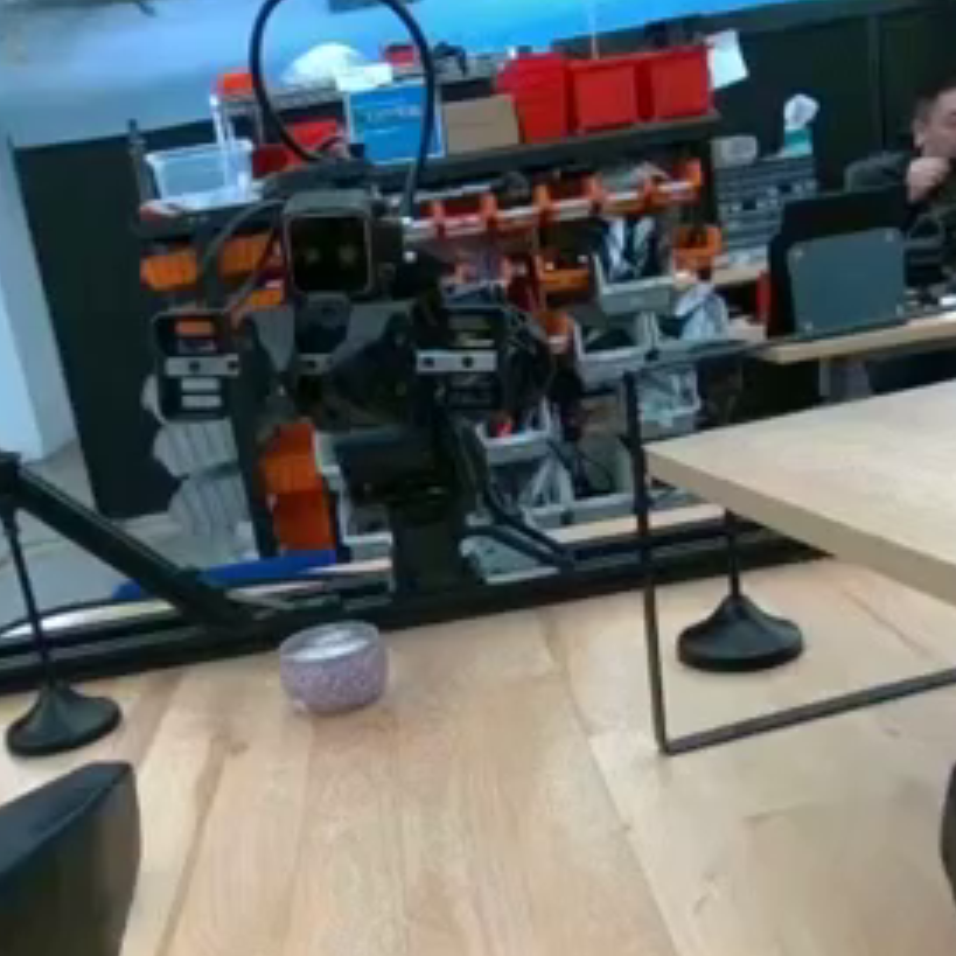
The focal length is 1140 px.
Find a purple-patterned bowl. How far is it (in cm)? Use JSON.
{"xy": [330, 656], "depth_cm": 63.2}
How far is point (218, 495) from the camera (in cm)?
301.7
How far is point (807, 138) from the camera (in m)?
4.859
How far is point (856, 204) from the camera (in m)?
2.227
